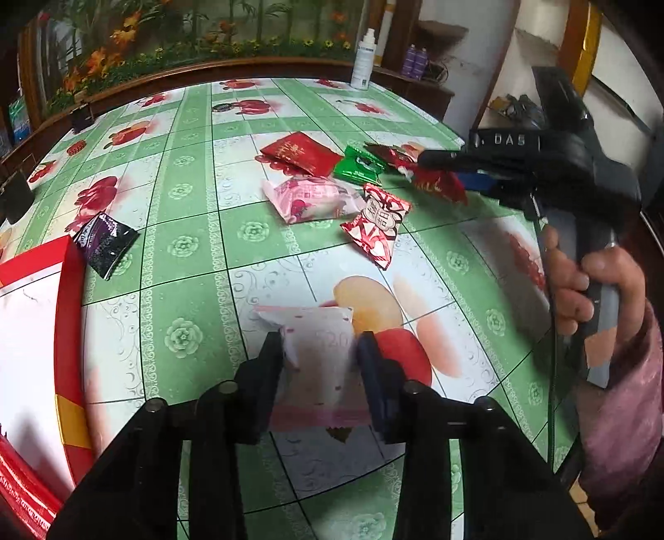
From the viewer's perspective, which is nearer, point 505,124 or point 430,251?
point 430,251

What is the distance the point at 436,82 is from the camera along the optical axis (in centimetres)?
114.7

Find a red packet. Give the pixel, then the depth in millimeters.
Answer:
[299,155], 221 millimeters

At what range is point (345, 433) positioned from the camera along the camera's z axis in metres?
0.105

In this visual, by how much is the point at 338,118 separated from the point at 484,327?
342 mm

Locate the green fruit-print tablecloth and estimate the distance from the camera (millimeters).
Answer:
[194,290], 140 millimeters

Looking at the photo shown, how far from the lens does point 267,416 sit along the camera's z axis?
2.87 inches

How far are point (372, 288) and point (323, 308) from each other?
0.043m

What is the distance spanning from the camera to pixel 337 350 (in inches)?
4.46

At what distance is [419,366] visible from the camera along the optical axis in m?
0.130

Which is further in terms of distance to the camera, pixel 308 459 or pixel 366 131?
pixel 366 131

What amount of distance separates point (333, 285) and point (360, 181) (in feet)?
0.367

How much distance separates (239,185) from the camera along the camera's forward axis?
20.3 centimetres

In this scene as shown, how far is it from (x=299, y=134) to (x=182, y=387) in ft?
0.771

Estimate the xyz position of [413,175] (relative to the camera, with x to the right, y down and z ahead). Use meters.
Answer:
(0.083, -0.086, 0.204)

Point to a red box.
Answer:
[69, 332]

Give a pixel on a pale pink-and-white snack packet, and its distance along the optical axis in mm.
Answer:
(317, 374), 106 mm

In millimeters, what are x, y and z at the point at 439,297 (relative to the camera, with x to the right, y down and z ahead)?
(82, 17, 161)

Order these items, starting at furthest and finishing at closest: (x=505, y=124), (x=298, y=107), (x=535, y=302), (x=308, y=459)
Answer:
(x=505, y=124) > (x=298, y=107) > (x=535, y=302) > (x=308, y=459)

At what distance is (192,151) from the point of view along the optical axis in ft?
0.770

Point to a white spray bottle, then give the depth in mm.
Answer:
[362,62], 452 mm

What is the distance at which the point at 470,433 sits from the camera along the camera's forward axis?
0.060 meters
